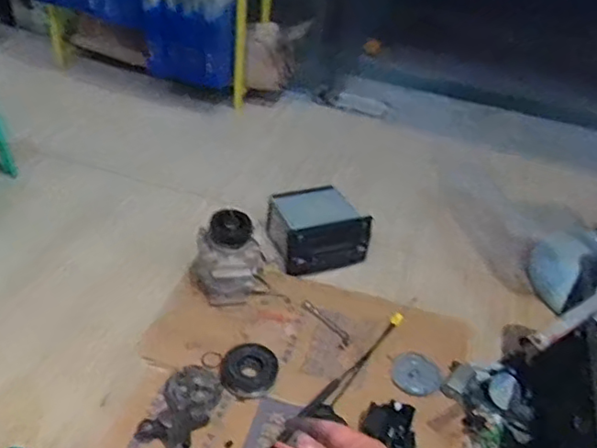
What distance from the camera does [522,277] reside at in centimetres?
153.7

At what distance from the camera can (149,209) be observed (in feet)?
4.975

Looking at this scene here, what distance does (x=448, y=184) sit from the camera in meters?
1.877

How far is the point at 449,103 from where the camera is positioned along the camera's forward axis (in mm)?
2566

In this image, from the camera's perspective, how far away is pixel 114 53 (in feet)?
6.667

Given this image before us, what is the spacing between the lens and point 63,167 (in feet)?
5.539

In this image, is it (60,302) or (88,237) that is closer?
(60,302)

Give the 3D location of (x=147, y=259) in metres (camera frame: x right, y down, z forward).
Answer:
(-0.356, 0.083, 1.402)

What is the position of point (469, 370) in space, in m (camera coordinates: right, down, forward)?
(0.338, 0.289, 1.195)

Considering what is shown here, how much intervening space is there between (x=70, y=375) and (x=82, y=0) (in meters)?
1.280

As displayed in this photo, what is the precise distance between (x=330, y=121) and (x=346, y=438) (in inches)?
65.36

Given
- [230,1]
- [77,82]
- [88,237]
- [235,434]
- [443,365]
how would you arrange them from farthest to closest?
[77,82]
[230,1]
[88,237]
[443,365]
[235,434]

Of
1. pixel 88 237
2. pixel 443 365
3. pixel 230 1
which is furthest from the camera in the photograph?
pixel 230 1

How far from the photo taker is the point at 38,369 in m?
1.150

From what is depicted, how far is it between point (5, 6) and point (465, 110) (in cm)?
194.4

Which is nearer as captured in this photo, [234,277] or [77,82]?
[234,277]

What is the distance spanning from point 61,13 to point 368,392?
168.4 cm

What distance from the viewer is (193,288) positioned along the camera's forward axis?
131.0 centimetres

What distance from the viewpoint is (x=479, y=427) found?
1.132 metres

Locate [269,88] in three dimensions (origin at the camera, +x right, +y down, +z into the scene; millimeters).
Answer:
(-101, -463, 2052)

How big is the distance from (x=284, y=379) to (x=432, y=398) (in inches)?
11.26

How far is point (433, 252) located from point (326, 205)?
314 millimetres

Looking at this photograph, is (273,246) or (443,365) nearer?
(443,365)
